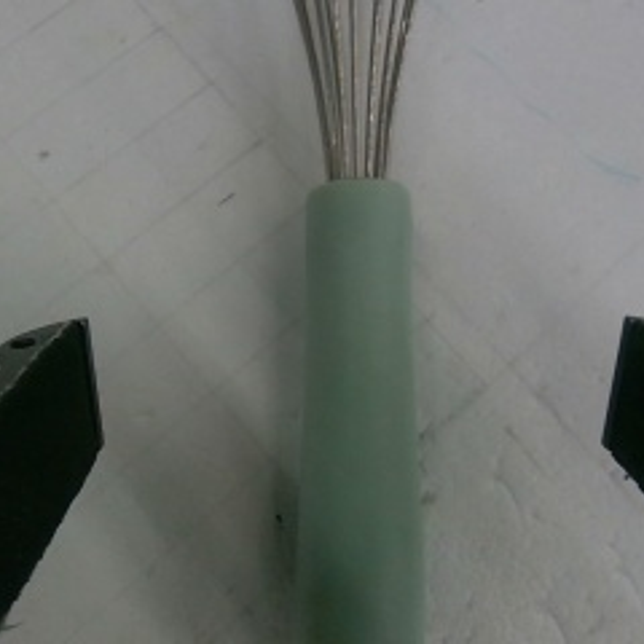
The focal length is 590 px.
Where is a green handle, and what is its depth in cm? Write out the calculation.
Position in the image: (358, 529)
Edge pixels: (304, 411), (414, 411)
Apparent size = 414 - 304 = 110 px
Real size ≈ 2.1 cm
Depth = focal length * real size / apparent size = 590 * 2.1 / 110 = 11.3 cm
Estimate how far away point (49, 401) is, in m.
0.081
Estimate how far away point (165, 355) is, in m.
0.130
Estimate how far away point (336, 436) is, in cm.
10.8
